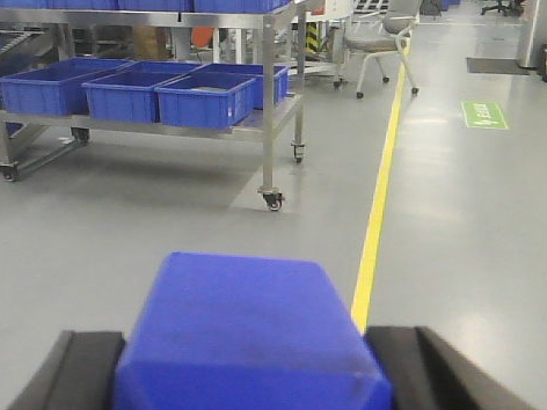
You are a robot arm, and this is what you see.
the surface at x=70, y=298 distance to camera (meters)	1.94
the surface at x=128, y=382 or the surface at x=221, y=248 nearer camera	surface at x=128, y=382
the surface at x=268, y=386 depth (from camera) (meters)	0.08
